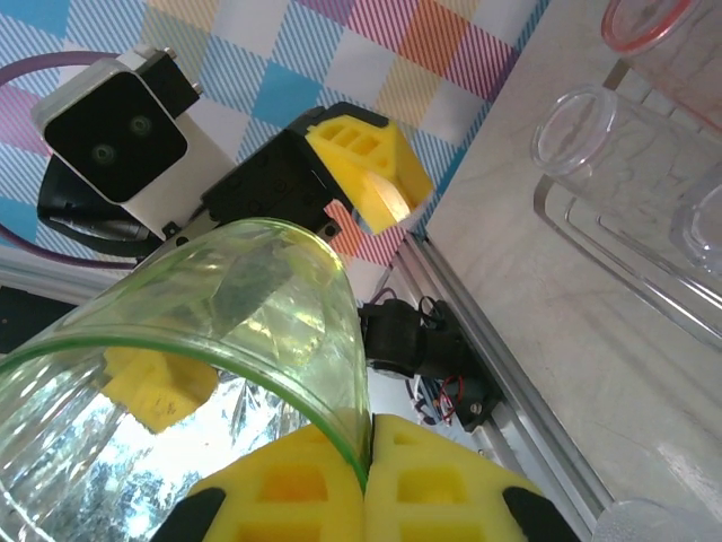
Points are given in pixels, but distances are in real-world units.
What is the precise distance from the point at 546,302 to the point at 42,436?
47.4 centimetres

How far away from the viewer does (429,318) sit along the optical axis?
63.8 cm

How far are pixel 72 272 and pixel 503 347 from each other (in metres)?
0.698

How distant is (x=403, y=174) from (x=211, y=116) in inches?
23.86

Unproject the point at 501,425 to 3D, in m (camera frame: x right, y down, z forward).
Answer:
(0.161, 0.169, 0.489)

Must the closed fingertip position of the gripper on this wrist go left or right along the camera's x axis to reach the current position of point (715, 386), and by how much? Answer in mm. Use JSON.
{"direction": "right", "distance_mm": 254}

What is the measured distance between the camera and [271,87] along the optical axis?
0.673 meters

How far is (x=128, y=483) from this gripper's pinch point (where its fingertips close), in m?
0.058

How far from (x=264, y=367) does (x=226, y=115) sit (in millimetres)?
694

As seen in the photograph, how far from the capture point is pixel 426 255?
0.750 meters

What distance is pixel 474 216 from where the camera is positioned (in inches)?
25.79

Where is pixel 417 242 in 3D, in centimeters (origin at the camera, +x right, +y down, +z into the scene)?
(11.2, -5.4, 79.8)

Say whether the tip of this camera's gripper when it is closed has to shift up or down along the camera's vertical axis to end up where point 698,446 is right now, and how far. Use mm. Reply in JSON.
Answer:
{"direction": "down", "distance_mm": 88}

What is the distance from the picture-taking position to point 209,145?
0.200m

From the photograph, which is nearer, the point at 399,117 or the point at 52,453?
the point at 52,453

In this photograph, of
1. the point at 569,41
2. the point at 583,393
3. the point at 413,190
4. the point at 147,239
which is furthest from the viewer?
the point at 569,41

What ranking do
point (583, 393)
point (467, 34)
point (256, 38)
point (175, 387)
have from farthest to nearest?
point (467, 34) → point (256, 38) → point (583, 393) → point (175, 387)

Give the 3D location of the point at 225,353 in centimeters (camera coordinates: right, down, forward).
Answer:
(-1.8, 1.1, 6.0)

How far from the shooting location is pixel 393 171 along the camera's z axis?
0.513ft

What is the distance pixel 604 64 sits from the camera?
497 mm

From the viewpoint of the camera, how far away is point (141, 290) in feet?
0.247

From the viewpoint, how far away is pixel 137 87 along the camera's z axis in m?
0.167

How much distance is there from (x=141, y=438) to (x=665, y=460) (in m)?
0.373

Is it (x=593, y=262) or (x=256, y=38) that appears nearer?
(x=593, y=262)

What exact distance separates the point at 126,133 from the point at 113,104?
1.2 centimetres

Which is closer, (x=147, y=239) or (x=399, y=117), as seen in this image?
(x=147, y=239)

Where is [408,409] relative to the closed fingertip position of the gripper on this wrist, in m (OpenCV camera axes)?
(0.079, 0.171, 0.575)
